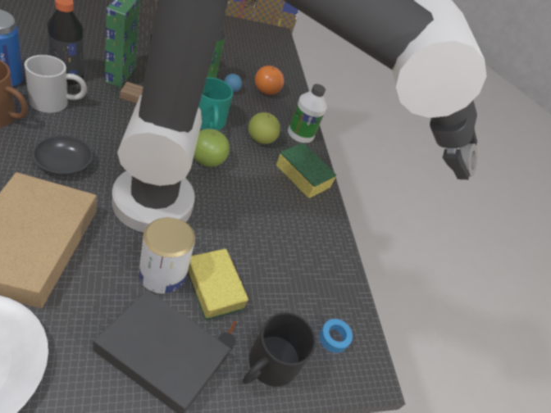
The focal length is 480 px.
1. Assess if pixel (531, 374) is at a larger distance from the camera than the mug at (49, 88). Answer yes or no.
yes
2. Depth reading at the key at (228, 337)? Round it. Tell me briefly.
Maybe 30 in.
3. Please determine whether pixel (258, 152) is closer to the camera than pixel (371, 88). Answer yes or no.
yes
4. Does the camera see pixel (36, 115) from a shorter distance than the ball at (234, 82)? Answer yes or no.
yes
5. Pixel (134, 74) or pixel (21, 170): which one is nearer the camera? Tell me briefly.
Pixel (21, 170) is closer to the camera.
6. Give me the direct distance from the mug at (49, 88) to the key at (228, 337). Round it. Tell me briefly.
Looks like 23 in.
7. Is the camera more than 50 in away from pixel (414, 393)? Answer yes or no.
yes
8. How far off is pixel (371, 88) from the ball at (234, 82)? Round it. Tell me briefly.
It's about 74 in.
